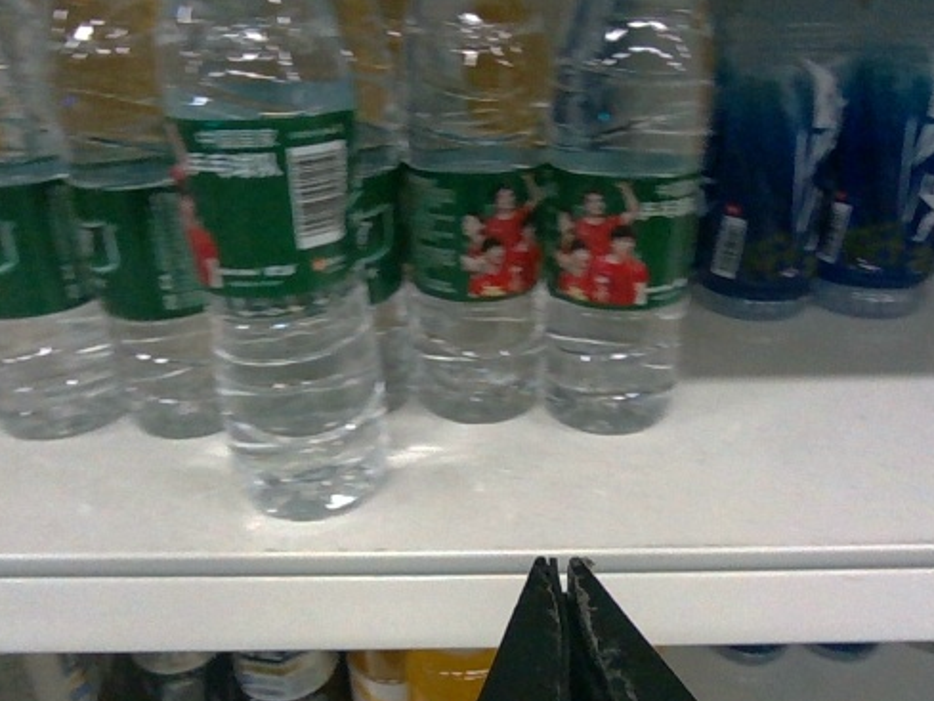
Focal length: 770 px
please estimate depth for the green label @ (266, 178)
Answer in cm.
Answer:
22.5 cm
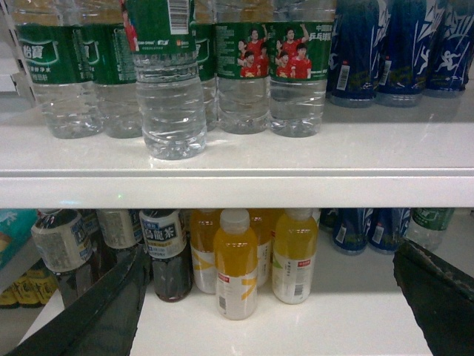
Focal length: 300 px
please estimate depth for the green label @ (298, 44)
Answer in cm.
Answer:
28.8 cm
